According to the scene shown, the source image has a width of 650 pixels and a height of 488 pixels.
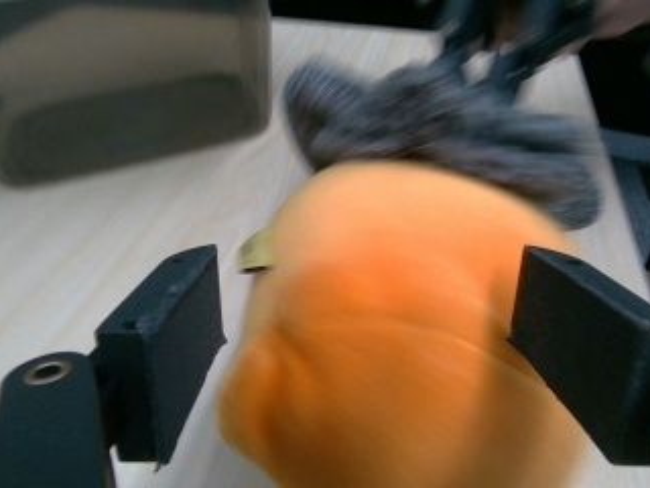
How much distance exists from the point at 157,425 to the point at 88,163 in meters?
0.280

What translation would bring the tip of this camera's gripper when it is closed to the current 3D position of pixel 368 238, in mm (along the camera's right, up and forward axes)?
(2, 9, 12)

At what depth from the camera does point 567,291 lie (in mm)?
82

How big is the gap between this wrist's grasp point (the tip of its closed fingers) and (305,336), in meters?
0.023

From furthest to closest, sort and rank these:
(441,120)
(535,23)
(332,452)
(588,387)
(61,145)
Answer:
1. (61,145)
2. (535,23)
3. (441,120)
4. (332,452)
5. (588,387)

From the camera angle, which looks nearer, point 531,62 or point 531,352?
point 531,352

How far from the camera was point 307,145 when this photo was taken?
6.92 inches

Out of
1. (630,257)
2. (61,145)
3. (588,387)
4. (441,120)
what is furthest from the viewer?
(61,145)

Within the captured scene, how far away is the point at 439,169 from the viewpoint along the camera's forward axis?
0.146 meters

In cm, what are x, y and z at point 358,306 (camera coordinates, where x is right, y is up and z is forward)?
(0.9, -1.6, 11.6)

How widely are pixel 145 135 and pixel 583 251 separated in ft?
0.945

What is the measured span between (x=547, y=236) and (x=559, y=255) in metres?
0.042

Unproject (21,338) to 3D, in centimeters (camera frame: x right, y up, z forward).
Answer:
(-15.0, -4.7, 21.8)

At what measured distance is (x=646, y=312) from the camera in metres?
0.070

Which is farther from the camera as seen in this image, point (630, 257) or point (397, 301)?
point (630, 257)

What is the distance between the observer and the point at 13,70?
0.803ft

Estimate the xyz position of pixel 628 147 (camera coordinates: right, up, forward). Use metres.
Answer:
(0.934, 0.297, 1.337)

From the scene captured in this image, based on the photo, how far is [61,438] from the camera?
0.051m

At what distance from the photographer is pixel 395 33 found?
47.0 cm

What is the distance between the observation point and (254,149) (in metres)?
0.327

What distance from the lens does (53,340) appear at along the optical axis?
21.7 centimetres

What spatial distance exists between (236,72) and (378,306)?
9.21 inches

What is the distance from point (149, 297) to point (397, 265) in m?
0.067

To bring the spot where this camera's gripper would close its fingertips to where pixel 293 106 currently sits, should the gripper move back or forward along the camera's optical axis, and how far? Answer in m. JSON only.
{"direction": "forward", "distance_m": 0.065}

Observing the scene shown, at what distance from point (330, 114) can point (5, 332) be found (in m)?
0.194

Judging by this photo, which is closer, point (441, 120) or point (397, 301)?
point (397, 301)

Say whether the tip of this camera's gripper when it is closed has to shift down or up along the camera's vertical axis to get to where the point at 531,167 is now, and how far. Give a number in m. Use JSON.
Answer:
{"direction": "up", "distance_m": 0.033}
